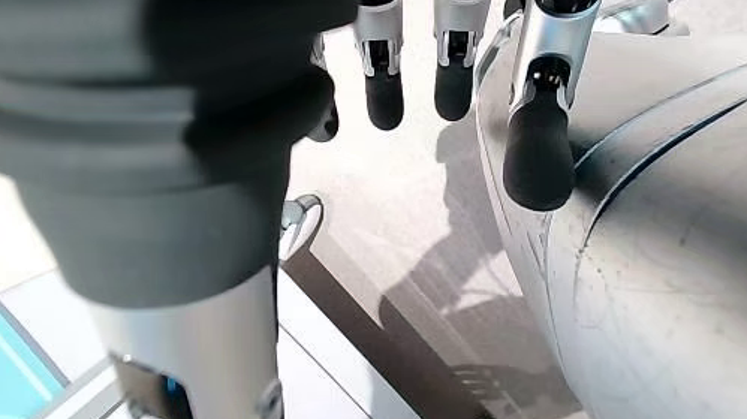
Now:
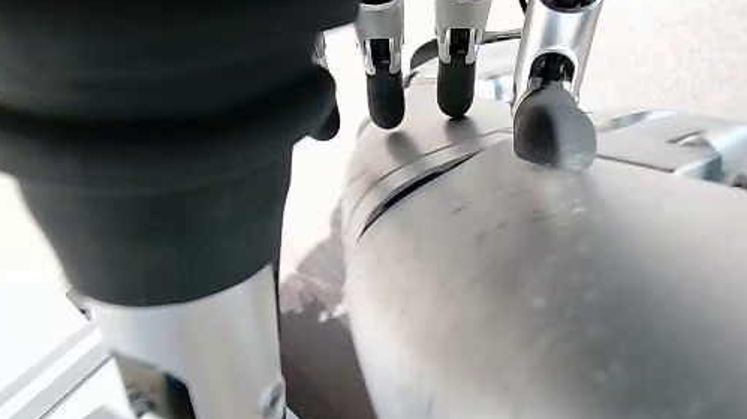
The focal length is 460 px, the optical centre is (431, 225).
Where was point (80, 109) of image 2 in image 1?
on the gripper
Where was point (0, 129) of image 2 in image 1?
on the gripper
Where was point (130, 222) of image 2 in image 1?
on the gripper
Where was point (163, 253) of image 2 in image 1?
on the gripper
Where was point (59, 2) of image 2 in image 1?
on the gripper
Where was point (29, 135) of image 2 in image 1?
on the gripper
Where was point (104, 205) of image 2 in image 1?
on the gripper
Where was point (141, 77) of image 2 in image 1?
on the gripper
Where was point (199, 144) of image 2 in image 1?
on the gripper
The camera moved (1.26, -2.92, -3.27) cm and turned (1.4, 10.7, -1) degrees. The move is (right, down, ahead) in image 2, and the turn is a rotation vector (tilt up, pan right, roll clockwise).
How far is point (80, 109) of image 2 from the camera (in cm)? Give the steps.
Same point in image 1: it moves with the camera, so can't triangulate
Depth: about 4.4 cm
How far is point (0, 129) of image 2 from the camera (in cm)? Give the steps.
Same point in image 1: it moves with the camera, so can't triangulate
Depth: about 4.5 cm
